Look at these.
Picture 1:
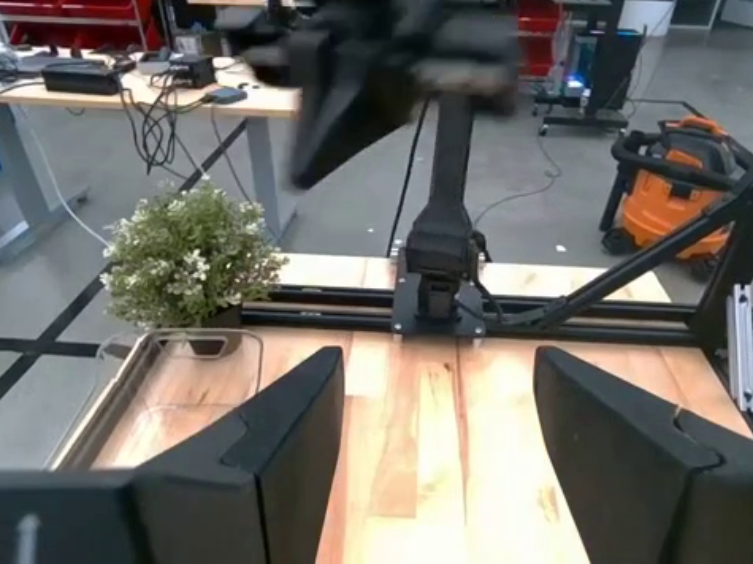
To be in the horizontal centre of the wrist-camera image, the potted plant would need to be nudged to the right.
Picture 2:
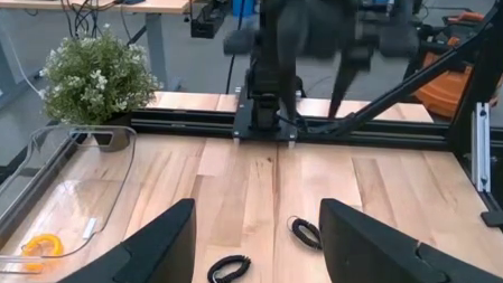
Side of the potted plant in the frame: left.
